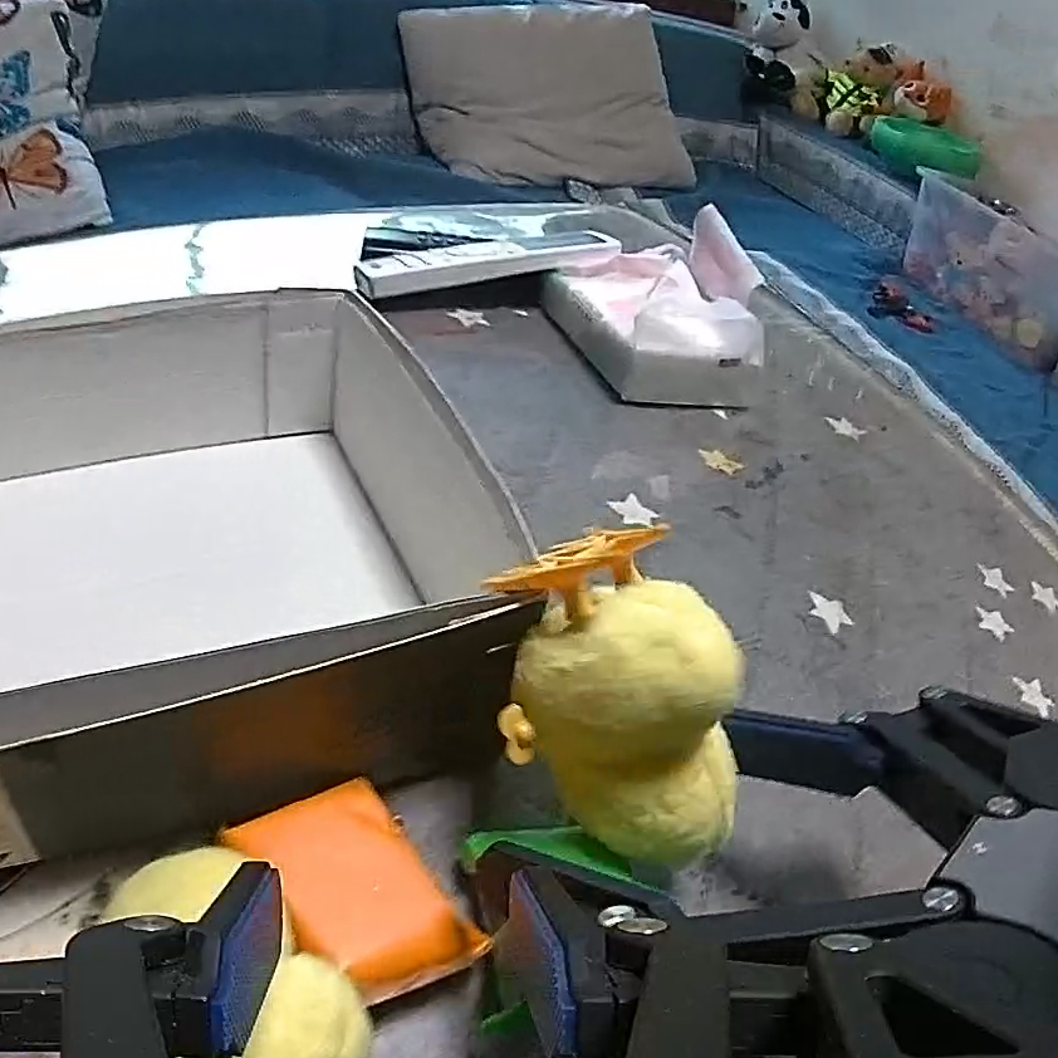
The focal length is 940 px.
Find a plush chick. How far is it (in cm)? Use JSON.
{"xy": [626, 680], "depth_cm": 20.9}
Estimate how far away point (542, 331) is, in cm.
50.5
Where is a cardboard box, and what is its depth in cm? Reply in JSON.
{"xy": [102, 578], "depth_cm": 32.4}
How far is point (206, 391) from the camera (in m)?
0.36
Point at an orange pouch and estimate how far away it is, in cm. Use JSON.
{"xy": [367, 902], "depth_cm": 23.0}
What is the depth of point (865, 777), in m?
0.21
